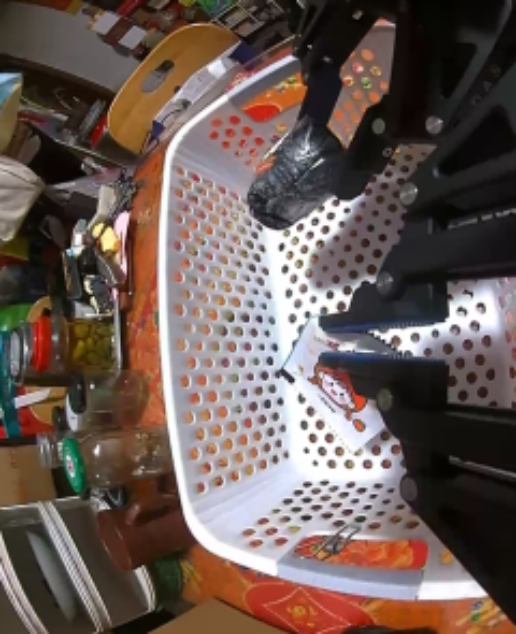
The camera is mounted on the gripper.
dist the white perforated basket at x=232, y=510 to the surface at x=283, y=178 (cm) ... 20
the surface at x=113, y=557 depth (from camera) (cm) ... 24
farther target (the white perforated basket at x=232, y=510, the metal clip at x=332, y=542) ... white perforated basket
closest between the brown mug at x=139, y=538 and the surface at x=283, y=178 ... surface at x=283, y=178
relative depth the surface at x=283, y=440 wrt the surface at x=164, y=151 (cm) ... -24
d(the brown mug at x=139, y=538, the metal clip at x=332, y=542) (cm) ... 25
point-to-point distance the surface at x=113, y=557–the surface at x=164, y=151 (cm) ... 65
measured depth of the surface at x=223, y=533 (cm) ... 13
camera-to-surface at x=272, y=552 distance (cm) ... 11
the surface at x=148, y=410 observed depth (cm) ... 39
